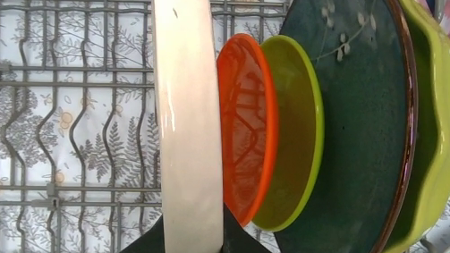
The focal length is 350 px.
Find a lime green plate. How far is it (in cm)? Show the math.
Pixel: (301, 118)
Opposite edges: (286, 226), (294, 40)
Apparent span = sqrt((294 - 286)^2 + (226 - 40)^2) = 186 px
True span ≈ 12.5 cm
Distance = focal length * true span / apparent span = 350 * 12.5 / 186 = 23.5 cm
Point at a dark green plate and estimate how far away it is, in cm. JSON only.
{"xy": [345, 18], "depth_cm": 21.6}
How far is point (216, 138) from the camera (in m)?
0.09
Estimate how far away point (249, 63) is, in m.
0.26
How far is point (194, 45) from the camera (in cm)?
8.5
